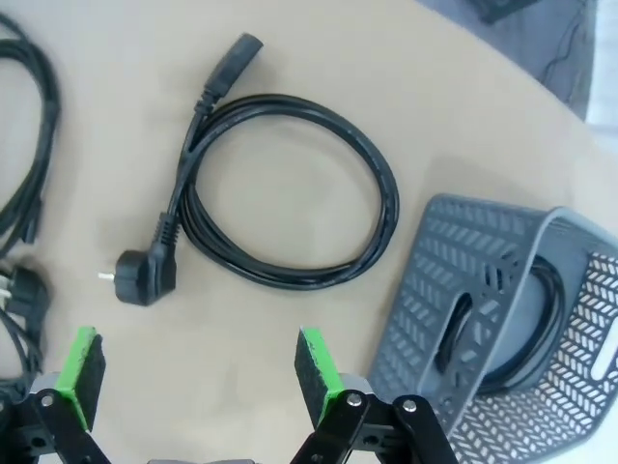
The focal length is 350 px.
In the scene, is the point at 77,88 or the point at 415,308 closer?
the point at 77,88

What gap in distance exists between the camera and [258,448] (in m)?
0.297

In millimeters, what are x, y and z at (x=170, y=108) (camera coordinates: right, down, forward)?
(-95, -89, 215)

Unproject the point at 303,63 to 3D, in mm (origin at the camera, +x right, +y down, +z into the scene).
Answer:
(-4, -123, 225)

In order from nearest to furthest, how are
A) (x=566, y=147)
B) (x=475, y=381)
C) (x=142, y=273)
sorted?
1. (x=475, y=381)
2. (x=142, y=273)
3. (x=566, y=147)

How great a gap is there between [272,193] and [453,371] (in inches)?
6.78

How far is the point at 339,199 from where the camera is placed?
0.835ft

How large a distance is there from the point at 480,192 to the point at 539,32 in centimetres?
155.3

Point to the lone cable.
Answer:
(281, 274)

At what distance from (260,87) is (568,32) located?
189.7 cm

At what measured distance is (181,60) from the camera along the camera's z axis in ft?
0.682

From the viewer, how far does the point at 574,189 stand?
0.307m

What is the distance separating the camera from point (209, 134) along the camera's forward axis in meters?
0.218

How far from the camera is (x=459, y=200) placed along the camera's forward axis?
0.806 ft

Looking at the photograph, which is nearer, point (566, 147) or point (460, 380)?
point (460, 380)

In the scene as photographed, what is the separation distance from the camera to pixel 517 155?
0.278 metres

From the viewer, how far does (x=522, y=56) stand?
116.7 centimetres

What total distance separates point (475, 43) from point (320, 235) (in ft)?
0.705
